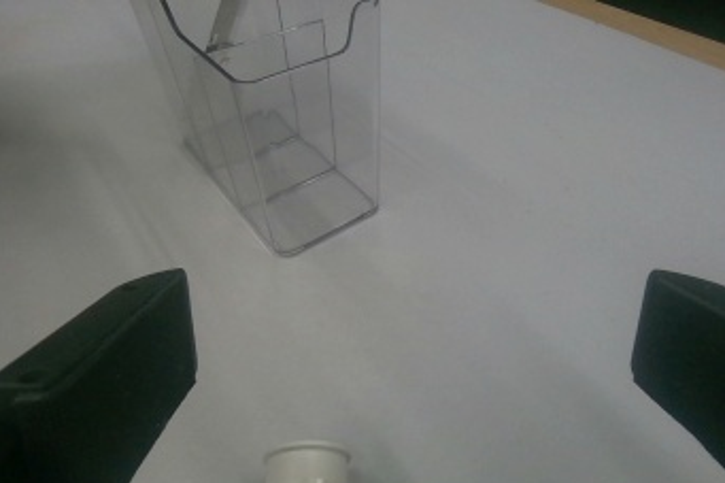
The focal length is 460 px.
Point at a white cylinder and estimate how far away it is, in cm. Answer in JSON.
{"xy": [309, 462], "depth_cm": 13.1}
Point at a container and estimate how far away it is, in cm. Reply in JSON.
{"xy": [268, 62], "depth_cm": 19.5}
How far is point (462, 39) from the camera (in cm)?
37.7
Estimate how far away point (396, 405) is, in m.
0.17
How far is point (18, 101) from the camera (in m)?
0.32
